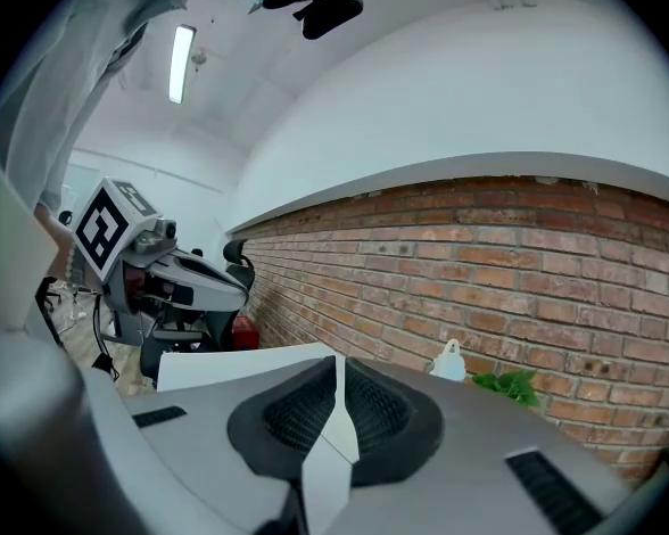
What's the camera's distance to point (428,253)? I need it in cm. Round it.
52 centimetres

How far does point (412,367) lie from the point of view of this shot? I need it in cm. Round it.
47 centimetres

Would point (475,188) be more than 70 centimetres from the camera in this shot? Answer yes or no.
no

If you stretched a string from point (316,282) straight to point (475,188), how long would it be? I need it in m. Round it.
0.79 metres

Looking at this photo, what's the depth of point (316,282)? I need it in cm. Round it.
89 centimetres

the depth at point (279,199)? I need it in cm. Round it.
112 centimetres

